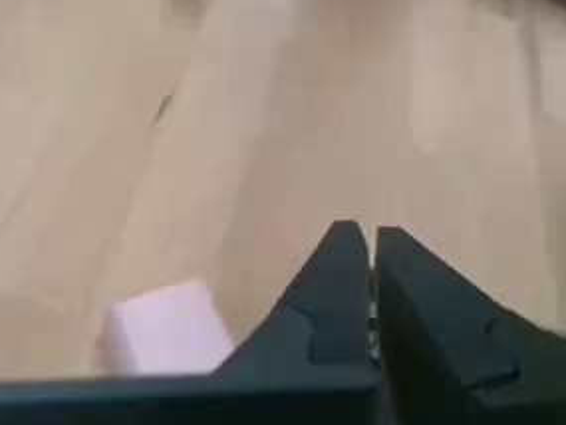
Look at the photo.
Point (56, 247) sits 27.6 centimetres from the camera.
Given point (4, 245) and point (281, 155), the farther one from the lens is point (281, 155).
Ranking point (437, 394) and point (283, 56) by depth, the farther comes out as point (283, 56).
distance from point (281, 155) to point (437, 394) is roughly 28.5 centimetres
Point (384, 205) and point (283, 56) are 11.4 centimetres apart.
